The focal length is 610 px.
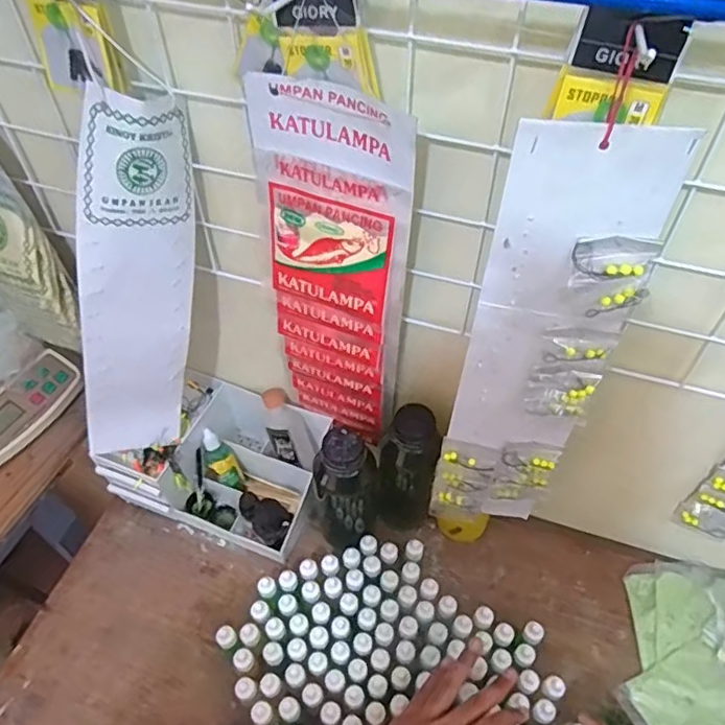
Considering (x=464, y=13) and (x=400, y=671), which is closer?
(x=464, y=13)

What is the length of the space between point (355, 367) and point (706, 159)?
1.034ft

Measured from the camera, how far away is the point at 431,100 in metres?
0.38

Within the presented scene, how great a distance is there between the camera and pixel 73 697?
602 mm

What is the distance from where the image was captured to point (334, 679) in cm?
56.9

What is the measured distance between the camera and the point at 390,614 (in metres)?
0.60

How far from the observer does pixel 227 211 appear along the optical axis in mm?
516

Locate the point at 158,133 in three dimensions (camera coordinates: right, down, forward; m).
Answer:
(-0.142, -0.159, 0.423)

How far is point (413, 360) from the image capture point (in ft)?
1.88

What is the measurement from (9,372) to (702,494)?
722mm

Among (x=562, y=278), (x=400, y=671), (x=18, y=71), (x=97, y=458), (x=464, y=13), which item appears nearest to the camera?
(x=464, y=13)

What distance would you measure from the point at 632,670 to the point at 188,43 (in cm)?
67.9

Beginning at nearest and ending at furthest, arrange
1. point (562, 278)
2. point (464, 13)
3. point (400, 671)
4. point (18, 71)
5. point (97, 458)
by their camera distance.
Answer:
point (464, 13) → point (562, 278) → point (18, 71) → point (400, 671) → point (97, 458)

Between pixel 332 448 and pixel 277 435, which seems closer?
pixel 332 448

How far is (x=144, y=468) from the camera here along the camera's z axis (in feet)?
2.17

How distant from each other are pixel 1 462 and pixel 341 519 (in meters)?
0.37

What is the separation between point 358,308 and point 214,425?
307 mm

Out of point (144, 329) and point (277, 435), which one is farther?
point (277, 435)

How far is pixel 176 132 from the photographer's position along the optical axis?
0.44 m

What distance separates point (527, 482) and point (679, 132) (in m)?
0.32

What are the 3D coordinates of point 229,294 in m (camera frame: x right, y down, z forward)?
(-0.133, -0.069, 0.610)

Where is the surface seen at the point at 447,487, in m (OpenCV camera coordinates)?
(0.082, 0.120, 0.587)

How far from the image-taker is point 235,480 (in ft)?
2.34
